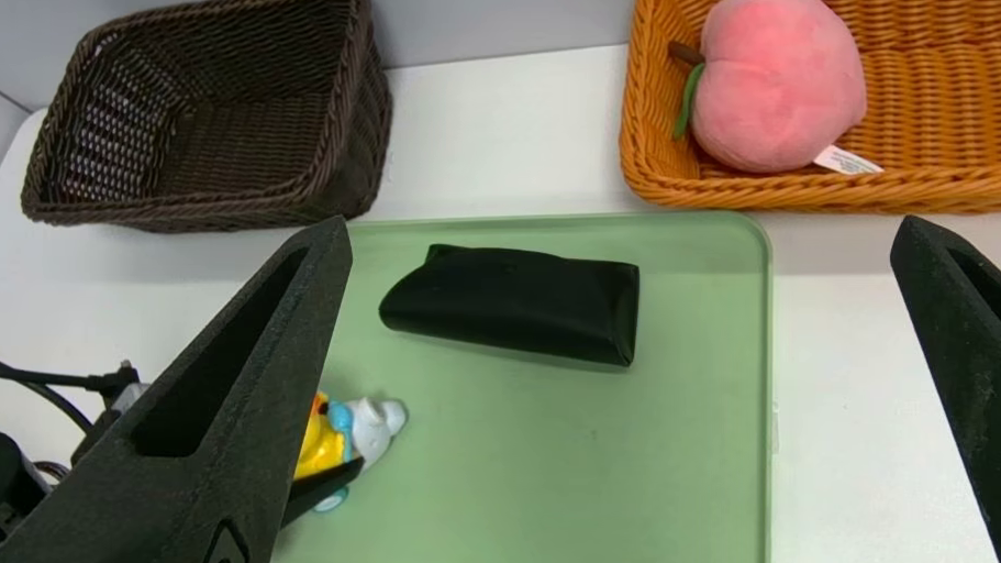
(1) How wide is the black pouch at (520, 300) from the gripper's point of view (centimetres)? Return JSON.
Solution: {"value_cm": 6.6}
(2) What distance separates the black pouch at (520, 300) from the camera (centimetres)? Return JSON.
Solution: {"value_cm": 46.4}
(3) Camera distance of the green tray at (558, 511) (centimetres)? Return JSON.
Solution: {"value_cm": 44.0}
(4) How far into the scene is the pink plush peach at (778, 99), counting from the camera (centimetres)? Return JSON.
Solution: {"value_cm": 41.7}
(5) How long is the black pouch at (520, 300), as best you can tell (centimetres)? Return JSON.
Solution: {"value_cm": 16.8}
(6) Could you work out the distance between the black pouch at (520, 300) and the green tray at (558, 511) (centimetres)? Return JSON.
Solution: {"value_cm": 13.4}
